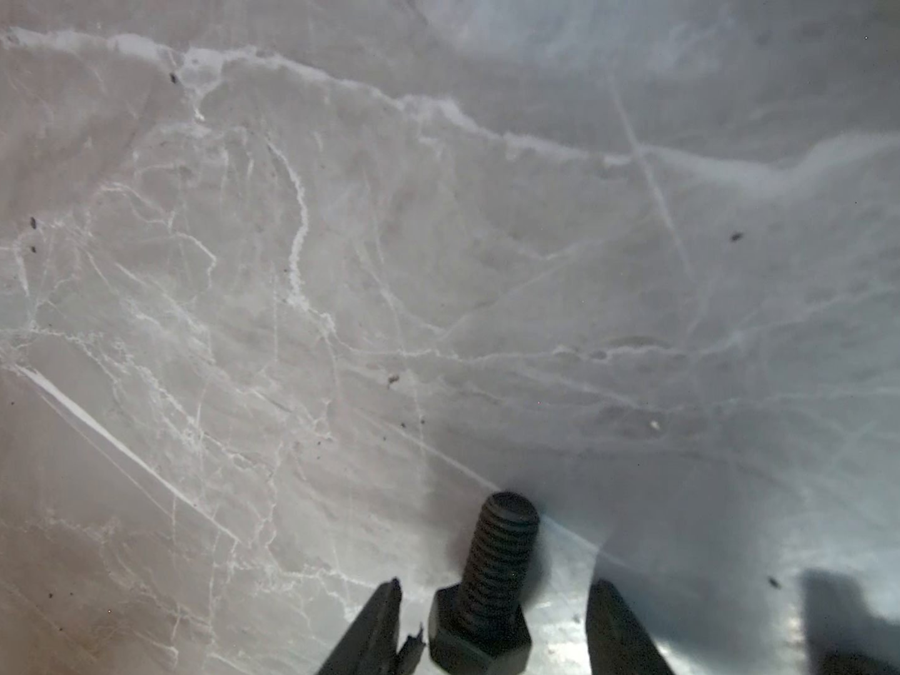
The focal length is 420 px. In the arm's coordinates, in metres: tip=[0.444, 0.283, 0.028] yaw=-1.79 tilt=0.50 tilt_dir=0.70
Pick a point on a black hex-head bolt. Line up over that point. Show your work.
Black hex-head bolt: pixel (480, 642)
Spot straight below the gripper: (489, 605)
Gap right in the image ~ -0.001 m
Gap up in the image ~ -0.007 m
Image right, in the arm's axes = (cos(yaw), sin(yaw)) = (cos(-1.79), sin(-1.79)) = (-0.217, -0.976)
Image up, in the arm's axes = (-sin(yaw), cos(yaw)) = (0.976, -0.217)
Move = gap right * image right + gap up * image up = -0.001 * (-0.217, -0.976) + (-0.007) * (0.976, -0.217) = (-0.007, 0.002) m
New position = tip + move = (0.444, 0.283) + (-0.007, 0.002) = (0.437, 0.285) m
Distance to move = sqrt((-0.007)**2 + 0.002**2) = 0.007 m
Lined up to begin with (within 0.02 m)? 0.007 < 0.02, so yes
